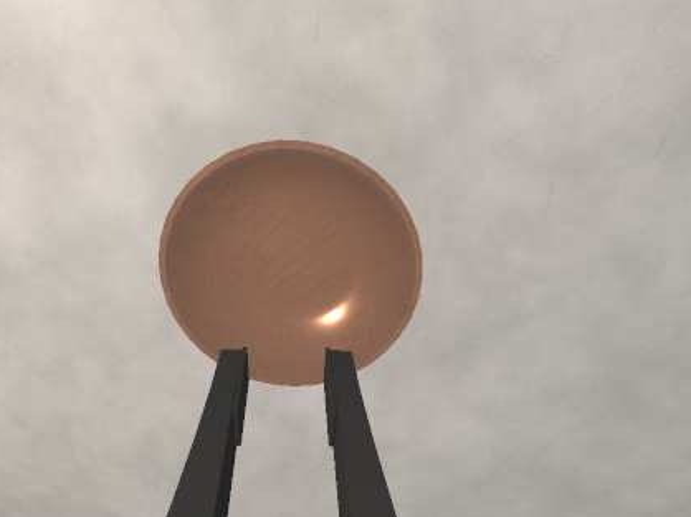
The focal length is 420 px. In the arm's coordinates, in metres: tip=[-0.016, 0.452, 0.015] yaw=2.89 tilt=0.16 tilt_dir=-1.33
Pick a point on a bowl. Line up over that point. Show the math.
Bowl: pixel (290, 260)
Where the gripper would land: (304, 247)
Offset right in the picture ≈ -0.007 m
Offset up in the picture ≈ -0.007 m
Picture right, in the arm's axes = (cos(yaw), sin(yaw)) = (cos(2.89), sin(2.89)) = (-0.969, 0.249)
Picture up, in the arm's axes = (-sin(yaw), cos(yaw)) = (-0.249, -0.969)
Move = offset right × picture right + offset up × picture up = -0.007 × (-0.969, 0.249) + (-0.007) × (-0.249, -0.969) = (0.009, 0.005) m
Goal = tip + move = (-0.016, 0.452) + (0.009, 0.005) = (-0.007, 0.457) m
Length of the move = √(0.009² + 0.005²) = 0.010 m
Lined up to begin with (within 0.02 m)? 0.010 < 0.02, so yes
